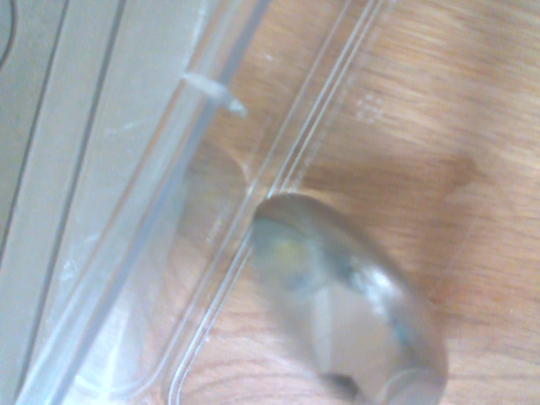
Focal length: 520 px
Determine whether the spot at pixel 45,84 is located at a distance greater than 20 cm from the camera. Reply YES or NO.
YES
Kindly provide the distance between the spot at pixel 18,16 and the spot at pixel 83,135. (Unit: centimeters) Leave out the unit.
9
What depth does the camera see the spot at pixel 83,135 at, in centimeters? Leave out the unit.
36
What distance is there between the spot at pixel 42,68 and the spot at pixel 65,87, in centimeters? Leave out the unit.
2
